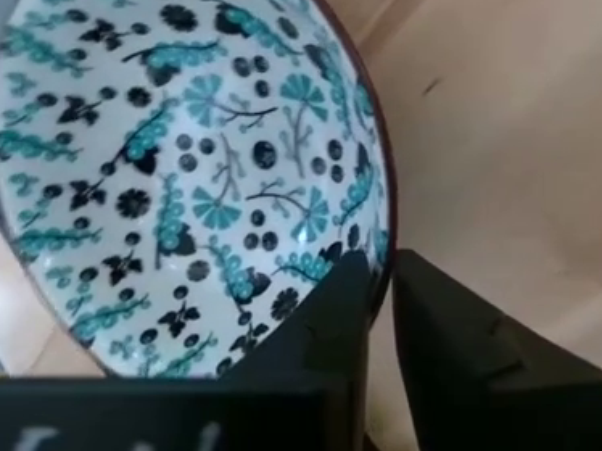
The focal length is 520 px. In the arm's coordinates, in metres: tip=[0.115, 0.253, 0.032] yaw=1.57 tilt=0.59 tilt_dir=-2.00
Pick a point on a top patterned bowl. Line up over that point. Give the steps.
Top patterned bowl: pixel (190, 155)
Going straight down, the gripper lands at: (456, 238)
Error right in the picture: about -0.081 m
Error up in the picture: about 0.023 m
Picture right, in the arm's axes = (cos(yaw), sin(yaw)) = (cos(1.57), sin(1.57)) = (0.001, 1.000)
Picture up, in the arm's axes = (-sin(yaw), cos(yaw)) = (-1.000, 0.001)
Move = error right * picture right + error up * picture up = -0.081 * (0.001, 1.000) + 0.023 * (-1.000, 0.001) = (-0.023, -0.081) m
Target = tip + move = (0.115, 0.253) + (-0.023, -0.081) = (0.092, 0.172) m
Distance to move = sqrt((-0.023)^2 + (-0.081)^2) = 0.084 m
Lined up to begin with (within 0.02 m)? 0.084 >= 0.02, so no
